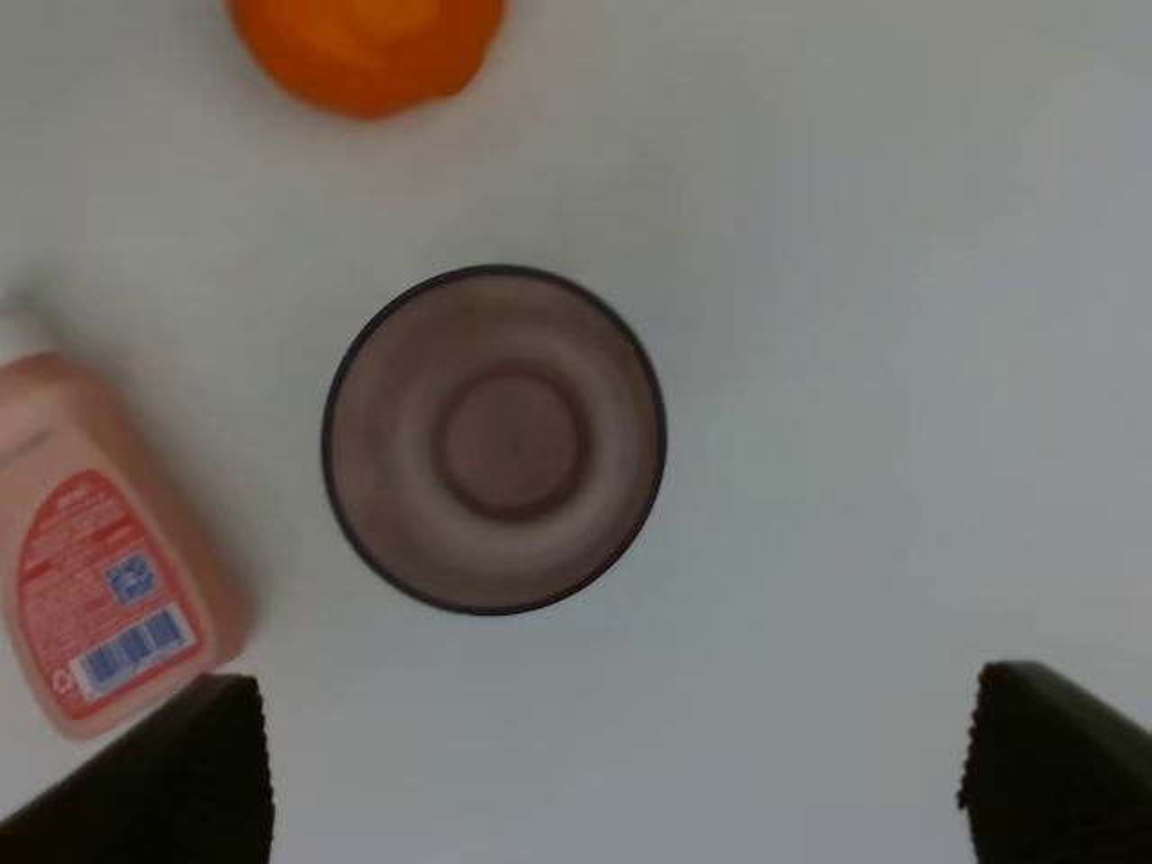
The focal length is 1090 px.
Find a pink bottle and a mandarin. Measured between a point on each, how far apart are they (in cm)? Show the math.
Pink bottle: pixel (99, 576), depth ~ 28.3 cm
Mandarin: pixel (369, 44), depth ~ 26.9 cm
Offset in the image plane ~ 15.0 cm
Depth offset = 28.3 - 26.9 = 1.4 cm
Straight-line distance = sqrt(offset in the image plane**2 + depth offset**2) = sqrt(15.0**2 + 1.4**2) = 15.1 cm
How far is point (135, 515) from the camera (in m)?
0.285
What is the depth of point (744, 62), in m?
0.321
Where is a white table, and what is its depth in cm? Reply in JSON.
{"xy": [864, 270], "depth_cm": 32.4}
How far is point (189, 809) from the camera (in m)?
0.101
